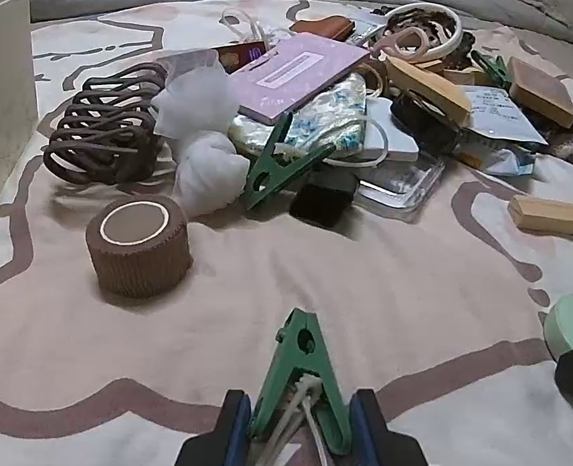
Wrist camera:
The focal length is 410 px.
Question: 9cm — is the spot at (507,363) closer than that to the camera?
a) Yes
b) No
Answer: b

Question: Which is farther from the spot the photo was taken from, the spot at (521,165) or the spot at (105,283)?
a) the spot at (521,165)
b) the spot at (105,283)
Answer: a

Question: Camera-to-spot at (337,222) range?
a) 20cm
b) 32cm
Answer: a

